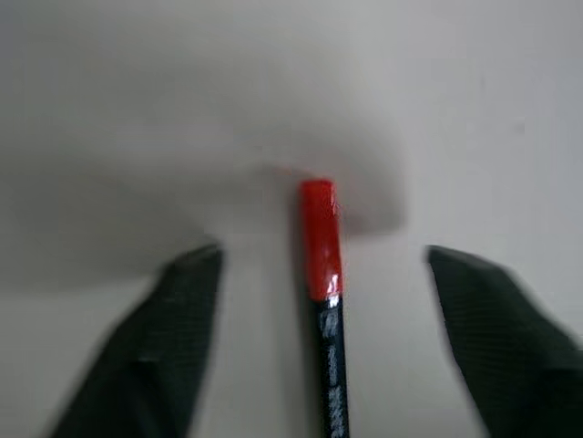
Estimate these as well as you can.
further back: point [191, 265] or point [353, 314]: Point [353, 314]
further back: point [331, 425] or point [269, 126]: Point [331, 425]
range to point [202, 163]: 0.098m
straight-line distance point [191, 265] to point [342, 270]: 0.050m
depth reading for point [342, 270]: 0.113m
